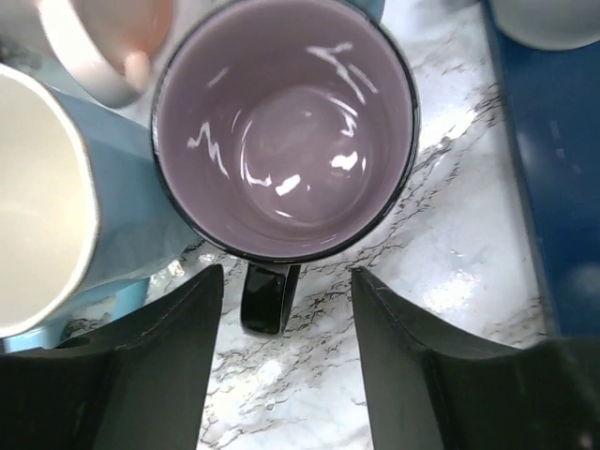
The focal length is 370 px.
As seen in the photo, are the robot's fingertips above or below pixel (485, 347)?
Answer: above
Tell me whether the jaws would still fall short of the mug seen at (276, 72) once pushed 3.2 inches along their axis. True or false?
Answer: false
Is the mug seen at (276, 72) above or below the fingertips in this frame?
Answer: above
